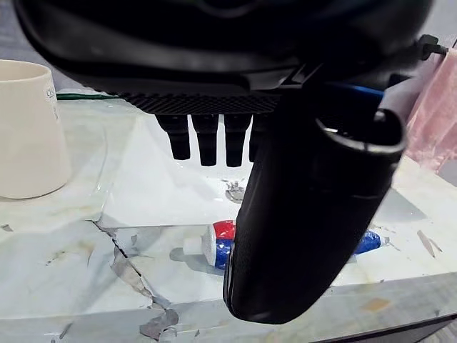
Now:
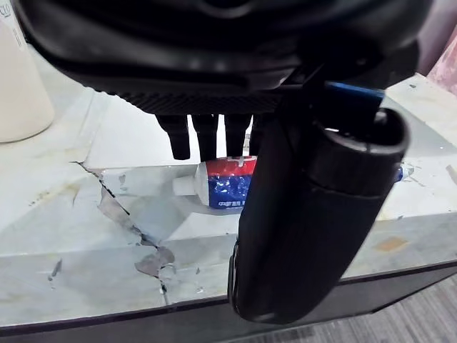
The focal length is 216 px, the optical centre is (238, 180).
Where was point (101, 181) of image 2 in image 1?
[114, 240]
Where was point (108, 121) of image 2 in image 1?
[120, 179]
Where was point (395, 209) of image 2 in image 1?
[377, 273]
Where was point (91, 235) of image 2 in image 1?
[104, 297]
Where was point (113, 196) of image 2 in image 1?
[126, 256]
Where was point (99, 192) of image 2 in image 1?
[112, 252]
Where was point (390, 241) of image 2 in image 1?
[375, 302]
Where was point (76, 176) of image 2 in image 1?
[90, 235]
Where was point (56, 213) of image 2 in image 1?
[71, 273]
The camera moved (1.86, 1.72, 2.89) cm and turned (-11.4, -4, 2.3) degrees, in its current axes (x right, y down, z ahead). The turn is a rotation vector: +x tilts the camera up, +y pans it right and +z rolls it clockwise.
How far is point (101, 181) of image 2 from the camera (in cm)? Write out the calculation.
In image 1: (114, 240)
Lens distortion: small
Without the rotation = (114, 240) rotated by (11.4, 4, -2.3) degrees = (139, 199)
Shift in x = 139 - 101 = 38 px
Pixels from centre = 139 - 238 = -99 px
Depth = (focal length * move right - pixels from centre * move ahead) / shift = (216 * 1.86 - (-99) * 2.89) / 38 = (401.76 - (-286.11)) / 38 = 687.87 / 38 = 18.1 cm
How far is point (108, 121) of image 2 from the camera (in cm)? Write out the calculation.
In image 1: (120, 179)
Lens distortion: small
Without the rotation = (120, 179) rotated by (11.4, 4, -2.3) degrees = (136, 141)
Shift in x = 136 - 108 = 28 px
Pixels from centre = 136 - 238 = -102 px
Depth = (focal length * move right - pixels from centre * move ahead) / shift = (216 * 1.86 - (-102) * 2.89) / 28 = (401.76 - (-294.78)) / 28 = 696.54 / 28 = 24.9 cm
